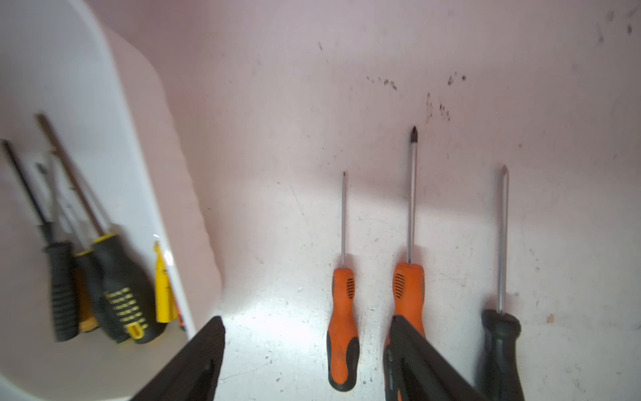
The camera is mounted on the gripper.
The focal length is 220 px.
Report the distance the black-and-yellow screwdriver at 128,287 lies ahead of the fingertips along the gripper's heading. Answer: 0.075 metres.
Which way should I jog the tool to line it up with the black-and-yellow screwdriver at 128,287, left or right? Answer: Left.
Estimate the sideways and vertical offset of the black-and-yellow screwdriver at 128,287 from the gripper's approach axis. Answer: Left 0.156 metres; down 0.058 metres.
